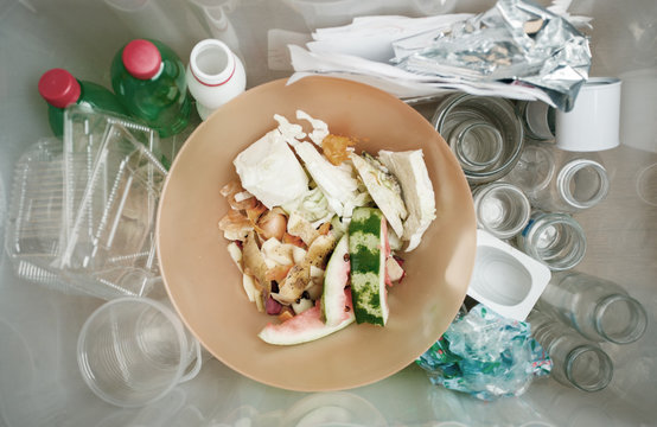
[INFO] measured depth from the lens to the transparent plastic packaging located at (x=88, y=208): 0.44 meters
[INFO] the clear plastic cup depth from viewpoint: 0.51 meters
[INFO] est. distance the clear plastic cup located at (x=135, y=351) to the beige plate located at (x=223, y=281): 0.13 meters
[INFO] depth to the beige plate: 0.46 meters
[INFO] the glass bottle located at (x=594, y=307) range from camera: 0.48 meters
